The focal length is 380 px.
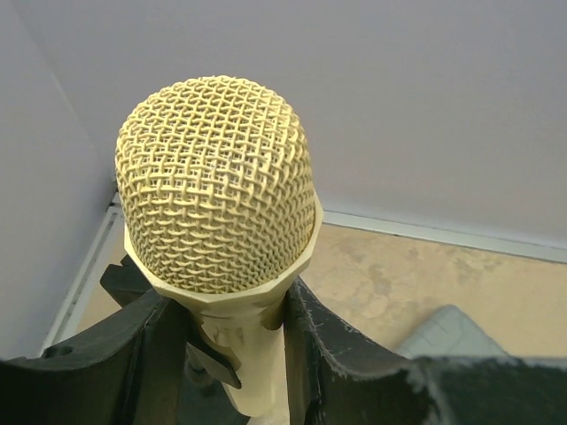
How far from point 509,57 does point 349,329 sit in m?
0.371

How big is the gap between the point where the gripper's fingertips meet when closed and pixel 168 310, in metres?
0.048

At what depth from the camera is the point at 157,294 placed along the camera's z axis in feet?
0.355

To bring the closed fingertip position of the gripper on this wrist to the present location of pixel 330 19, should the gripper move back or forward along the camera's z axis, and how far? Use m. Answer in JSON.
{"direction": "forward", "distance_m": 0.210}

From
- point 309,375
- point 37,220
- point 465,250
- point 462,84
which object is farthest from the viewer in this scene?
point 465,250

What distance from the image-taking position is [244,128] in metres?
0.089

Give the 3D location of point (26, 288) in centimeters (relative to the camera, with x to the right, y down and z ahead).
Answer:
(-34.2, 10.1, 47.9)

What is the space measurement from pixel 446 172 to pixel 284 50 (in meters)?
0.260

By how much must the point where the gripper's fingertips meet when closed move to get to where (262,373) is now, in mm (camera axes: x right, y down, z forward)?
(10, 37, 0)

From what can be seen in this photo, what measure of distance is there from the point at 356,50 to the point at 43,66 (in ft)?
1.245

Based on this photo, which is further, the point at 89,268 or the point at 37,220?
the point at 89,268

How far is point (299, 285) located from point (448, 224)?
20.68 inches

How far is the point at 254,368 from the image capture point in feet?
0.471

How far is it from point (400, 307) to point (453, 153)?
0.698 feet

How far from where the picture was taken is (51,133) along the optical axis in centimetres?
48.6

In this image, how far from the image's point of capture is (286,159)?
89mm

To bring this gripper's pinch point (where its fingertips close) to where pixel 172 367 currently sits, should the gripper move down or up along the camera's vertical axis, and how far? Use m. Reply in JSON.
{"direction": "down", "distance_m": 0.020}

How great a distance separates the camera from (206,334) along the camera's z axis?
0.123 m

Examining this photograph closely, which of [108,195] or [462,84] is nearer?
[462,84]

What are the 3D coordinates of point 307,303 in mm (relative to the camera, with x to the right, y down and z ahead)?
(7, 25, 106)

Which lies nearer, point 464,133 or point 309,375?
point 309,375

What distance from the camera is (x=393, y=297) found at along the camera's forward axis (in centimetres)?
53.4

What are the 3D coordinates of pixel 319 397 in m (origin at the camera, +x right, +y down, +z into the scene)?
(0.006, 0.032, 0.066)

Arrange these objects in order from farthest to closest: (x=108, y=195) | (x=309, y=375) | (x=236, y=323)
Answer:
(x=108, y=195)
(x=236, y=323)
(x=309, y=375)

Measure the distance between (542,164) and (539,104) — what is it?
0.097 m

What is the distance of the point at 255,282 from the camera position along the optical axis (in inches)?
3.81

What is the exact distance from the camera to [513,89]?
1.270 feet
